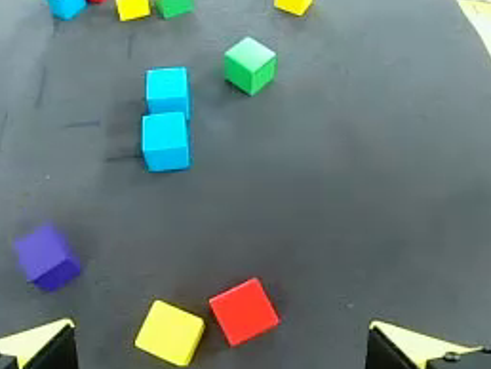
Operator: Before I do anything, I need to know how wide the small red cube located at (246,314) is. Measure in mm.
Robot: Something like 32 mm.
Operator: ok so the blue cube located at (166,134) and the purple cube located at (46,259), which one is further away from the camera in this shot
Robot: The blue cube.
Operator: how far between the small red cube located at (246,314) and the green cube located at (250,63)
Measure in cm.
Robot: Approximately 18.7 cm.
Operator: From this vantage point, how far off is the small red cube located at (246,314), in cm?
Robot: About 21.7 cm.
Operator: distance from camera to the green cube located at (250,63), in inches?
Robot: About 11.8 in.
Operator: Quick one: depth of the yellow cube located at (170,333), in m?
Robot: 0.212 m or so.
